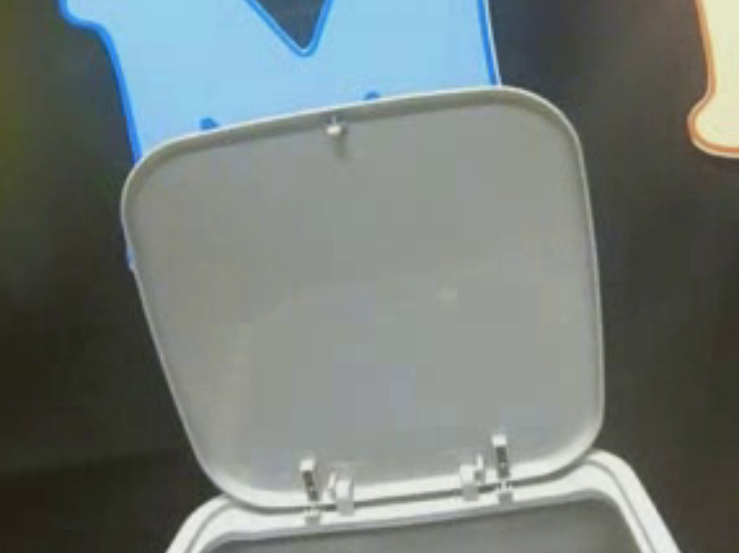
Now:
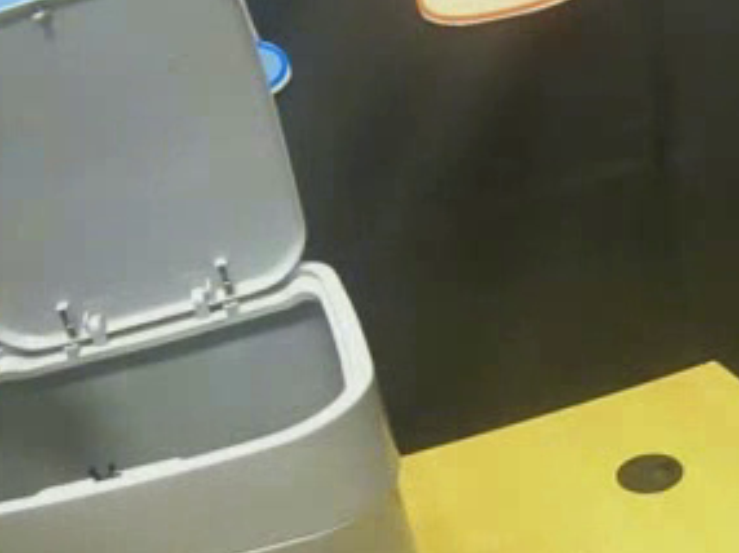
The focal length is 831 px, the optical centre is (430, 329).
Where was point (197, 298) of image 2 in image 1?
[465, 476]
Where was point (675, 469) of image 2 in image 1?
out of view
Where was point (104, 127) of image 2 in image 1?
[387, 266]
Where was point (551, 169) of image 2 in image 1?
out of view
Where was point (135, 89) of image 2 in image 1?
[432, 226]
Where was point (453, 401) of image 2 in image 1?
out of view
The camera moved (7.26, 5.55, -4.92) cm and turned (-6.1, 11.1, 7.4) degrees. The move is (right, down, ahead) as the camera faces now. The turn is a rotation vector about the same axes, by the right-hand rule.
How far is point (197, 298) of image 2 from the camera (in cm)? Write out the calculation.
Same point in image 1: (465, 476)
Lens distortion: too large to triangulate
Estimated depth ≈ 43.5 cm
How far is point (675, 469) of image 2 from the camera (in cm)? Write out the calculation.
Same point in image 1: out of view, so can't triangulate
Estimated depth ≈ 68.1 cm
